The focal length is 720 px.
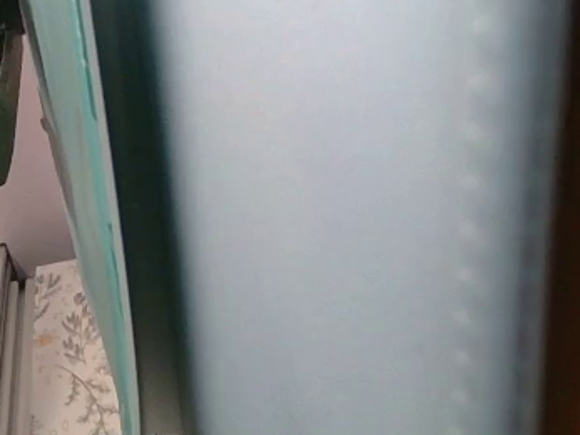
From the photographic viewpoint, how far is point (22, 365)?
23.54 inches

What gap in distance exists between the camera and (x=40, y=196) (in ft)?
2.39

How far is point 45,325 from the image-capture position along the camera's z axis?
0.64m

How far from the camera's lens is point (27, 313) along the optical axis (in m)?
0.66

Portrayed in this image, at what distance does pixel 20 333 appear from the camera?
63.4cm

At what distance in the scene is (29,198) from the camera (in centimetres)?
72.4

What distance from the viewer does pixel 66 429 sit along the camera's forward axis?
1.773 feet

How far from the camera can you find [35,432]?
537 millimetres
